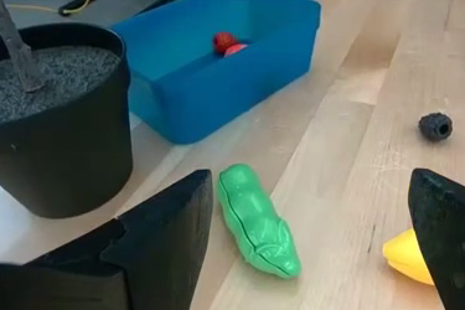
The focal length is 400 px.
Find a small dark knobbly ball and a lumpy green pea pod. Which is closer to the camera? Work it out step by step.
Small dark knobbly ball: at (435, 125), depth ≈ 31.2 cm
Lumpy green pea pod: at (258, 218), depth ≈ 23.4 cm
Compare the depths: 23.4 < 31.2
Closer to the camera: lumpy green pea pod
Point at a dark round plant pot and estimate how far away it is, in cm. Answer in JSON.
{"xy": [29, 123], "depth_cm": 20.6}
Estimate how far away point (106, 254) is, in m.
0.062
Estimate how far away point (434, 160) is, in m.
0.306
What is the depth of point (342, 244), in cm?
25.0
